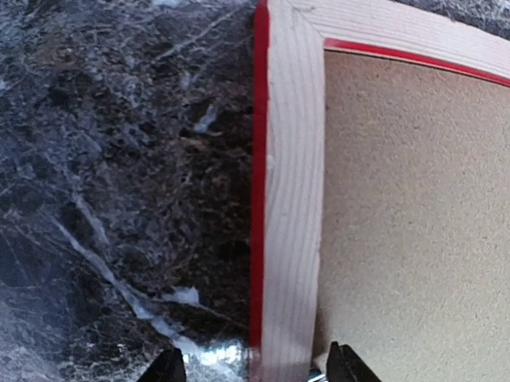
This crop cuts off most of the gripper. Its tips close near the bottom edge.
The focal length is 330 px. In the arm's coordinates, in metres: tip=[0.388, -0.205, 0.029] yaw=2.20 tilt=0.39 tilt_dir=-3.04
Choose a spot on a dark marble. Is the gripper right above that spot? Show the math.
Dark marble: at (100, 73)
Spot straight below the gripper: (257, 363)
Offset right in the image: about -0.043 m
Offset up in the image: about 0.088 m
Image right, in the arm's axes = (cos(yaw), sin(yaw)) = (cos(2.20), sin(2.20)) = (-0.589, 0.808)
Image up, in the arm's axes = (-sin(yaw), cos(yaw)) = (-0.808, -0.589)
Move = offset right * image right + offset up * image up = -0.043 * (-0.589, 0.808) + 0.088 * (-0.808, -0.589) = (-0.046, -0.087) m
New position = tip + move = (0.388, -0.205) + (-0.046, -0.087) = (0.342, -0.292) m
Distance to move = sqrt((-0.046)^2 + (-0.087)^2) = 0.098 m
Lined up (within 0.02 m)? 0.098 >= 0.02, so no
